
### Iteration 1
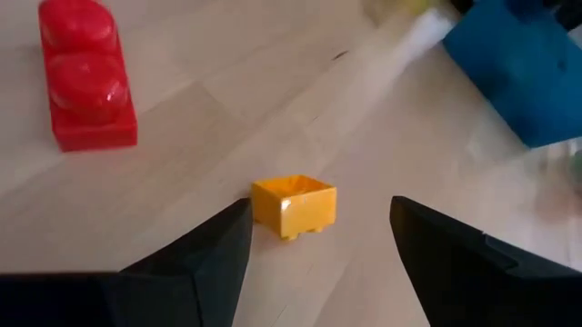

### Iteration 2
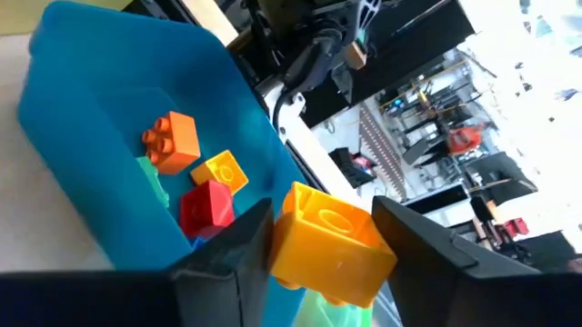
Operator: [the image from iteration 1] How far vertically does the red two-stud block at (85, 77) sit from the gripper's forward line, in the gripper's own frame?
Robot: 1.8 in up.
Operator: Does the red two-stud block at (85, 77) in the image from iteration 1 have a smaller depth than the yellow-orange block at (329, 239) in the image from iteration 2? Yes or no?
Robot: No.
